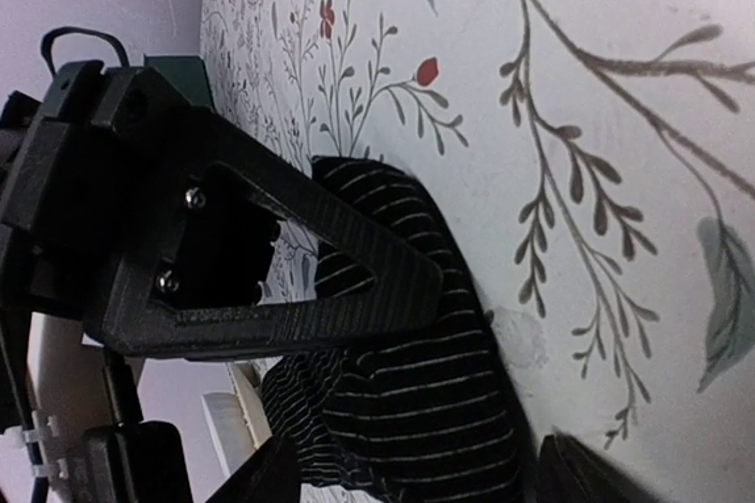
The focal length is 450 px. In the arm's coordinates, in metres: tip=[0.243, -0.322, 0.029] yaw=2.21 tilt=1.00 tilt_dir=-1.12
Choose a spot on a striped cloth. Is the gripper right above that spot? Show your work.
Striped cloth: at (404, 418)
Where the gripper would land: (422, 458)
Error right in the image ≈ -0.008 m
Error up in the image ≈ 0.006 m
Image right, in the arm's axes = (cos(yaw), sin(yaw)) = (cos(2.21), sin(2.21)) = (-0.597, 0.803)
Image up, in the arm's axes = (-sin(yaw), cos(yaw)) = (-0.803, -0.597)
Move = error right · image right + error up · image up = -0.008 · (-0.597, 0.803) + 0.006 · (-0.803, -0.597) = (0.000, -0.010) m
New position = tip + move = (0.243, -0.322) + (0.000, -0.010) = (0.243, -0.332) m
Distance to move = √(0.000² + (-0.010)²) = 0.010 m
Lined up (within 0.02 m)? 0.010 < 0.02, so yes
